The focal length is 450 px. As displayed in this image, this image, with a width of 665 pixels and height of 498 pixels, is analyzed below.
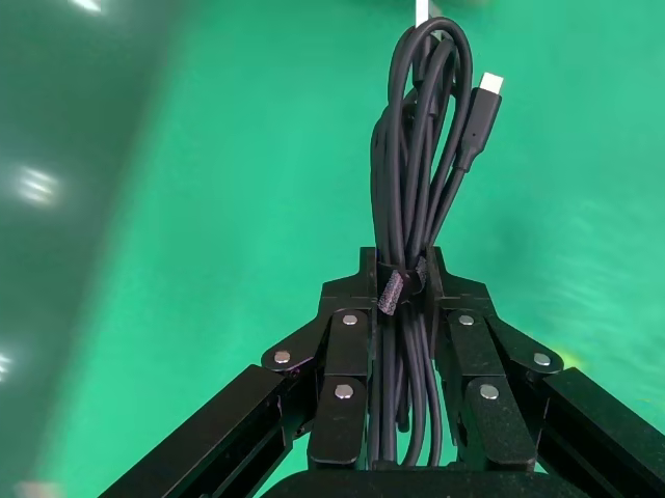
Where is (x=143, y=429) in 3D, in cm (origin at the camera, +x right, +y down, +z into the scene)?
(-14.4, 13.9, 36.0)

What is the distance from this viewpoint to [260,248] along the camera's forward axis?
1.046 feet

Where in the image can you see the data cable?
(420, 136)

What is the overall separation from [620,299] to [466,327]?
17.9cm

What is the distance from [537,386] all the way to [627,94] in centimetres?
21.5

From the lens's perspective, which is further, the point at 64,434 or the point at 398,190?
the point at 64,434

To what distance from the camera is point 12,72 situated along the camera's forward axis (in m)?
0.396

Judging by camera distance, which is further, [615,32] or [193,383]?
[193,383]

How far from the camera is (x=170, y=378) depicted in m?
0.348

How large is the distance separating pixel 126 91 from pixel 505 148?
28.1 centimetres

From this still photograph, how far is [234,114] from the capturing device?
0.324 meters

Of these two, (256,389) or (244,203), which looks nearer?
(256,389)

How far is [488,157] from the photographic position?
0.264 metres

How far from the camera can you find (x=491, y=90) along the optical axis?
144mm

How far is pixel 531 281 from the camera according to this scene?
0.841 feet

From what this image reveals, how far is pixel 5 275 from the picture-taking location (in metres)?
0.406

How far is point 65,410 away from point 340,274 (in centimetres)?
26.6

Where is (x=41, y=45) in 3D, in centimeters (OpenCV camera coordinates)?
(-23.2, -16.3, 38.5)
